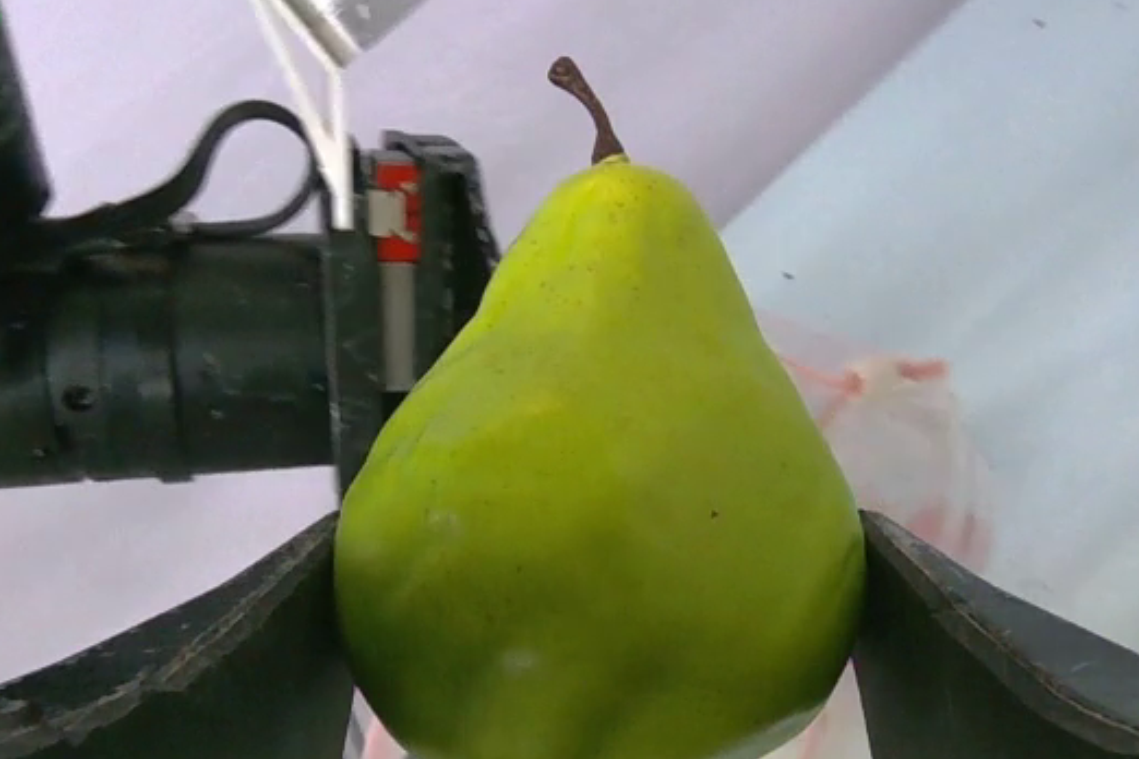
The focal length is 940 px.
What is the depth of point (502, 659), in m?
0.105
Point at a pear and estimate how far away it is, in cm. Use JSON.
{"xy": [601, 528], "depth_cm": 10.5}
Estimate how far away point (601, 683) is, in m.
0.105
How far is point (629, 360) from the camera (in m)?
0.113
